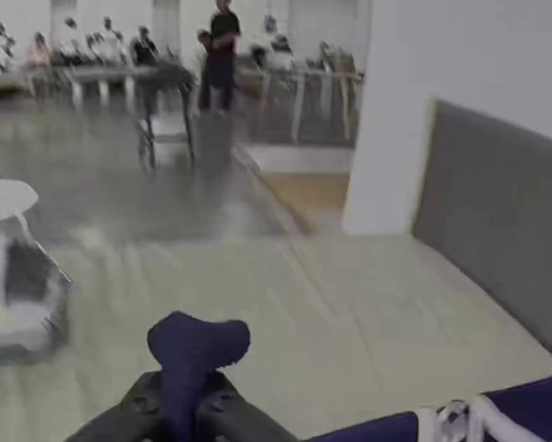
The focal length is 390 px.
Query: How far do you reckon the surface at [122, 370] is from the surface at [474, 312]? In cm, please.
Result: approx 73.8 cm
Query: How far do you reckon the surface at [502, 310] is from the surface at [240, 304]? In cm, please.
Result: approx 61.8 cm
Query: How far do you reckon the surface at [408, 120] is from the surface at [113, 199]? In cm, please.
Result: approx 192.1 cm
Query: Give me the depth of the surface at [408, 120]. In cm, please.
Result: Close to 120.3 cm.
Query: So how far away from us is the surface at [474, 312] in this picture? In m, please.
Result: 0.809 m.
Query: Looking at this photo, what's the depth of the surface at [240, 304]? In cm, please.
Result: Roughly 73.3 cm.
